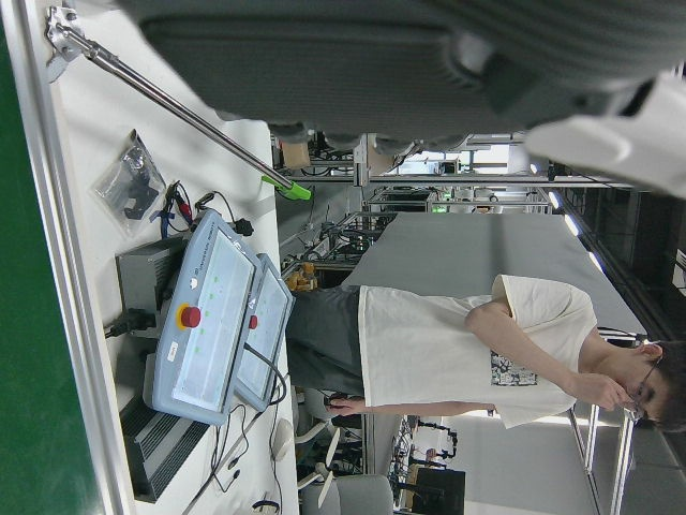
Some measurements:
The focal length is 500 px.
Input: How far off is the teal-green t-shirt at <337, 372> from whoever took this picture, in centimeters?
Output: I don't see a teal-green t-shirt.
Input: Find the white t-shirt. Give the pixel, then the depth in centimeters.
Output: <462, 354>, 128.6 centimetres
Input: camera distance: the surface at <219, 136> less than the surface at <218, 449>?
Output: Yes
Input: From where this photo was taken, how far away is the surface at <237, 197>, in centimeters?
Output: 103.9 centimetres
